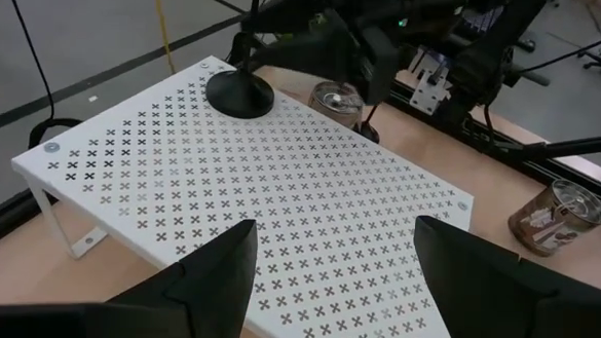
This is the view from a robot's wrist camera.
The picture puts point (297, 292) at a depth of 0.217 meters.
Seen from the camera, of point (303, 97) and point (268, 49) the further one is point (303, 97).
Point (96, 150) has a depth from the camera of 0.252 meters.
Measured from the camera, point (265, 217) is 0.251 meters away.
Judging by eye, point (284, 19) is 0.316 meters from the camera.
